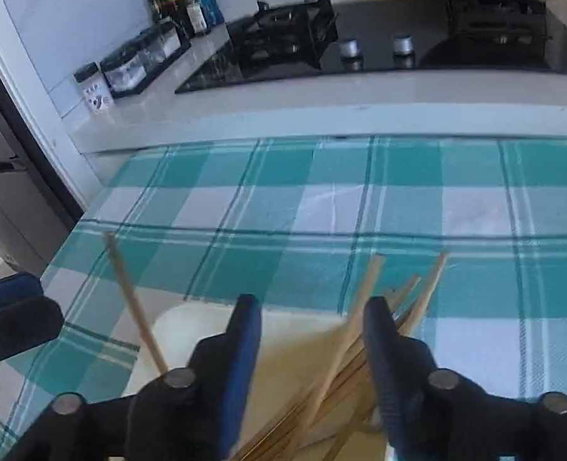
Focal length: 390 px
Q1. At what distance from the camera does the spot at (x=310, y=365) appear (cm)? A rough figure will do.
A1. 24 centimeters

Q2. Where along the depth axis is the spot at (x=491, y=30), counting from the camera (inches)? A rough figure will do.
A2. 20 inches

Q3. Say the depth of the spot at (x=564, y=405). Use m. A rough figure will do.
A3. 0.06 meters

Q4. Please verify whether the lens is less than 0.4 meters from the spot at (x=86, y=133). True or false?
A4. False

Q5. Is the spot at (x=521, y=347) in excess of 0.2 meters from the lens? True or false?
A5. True

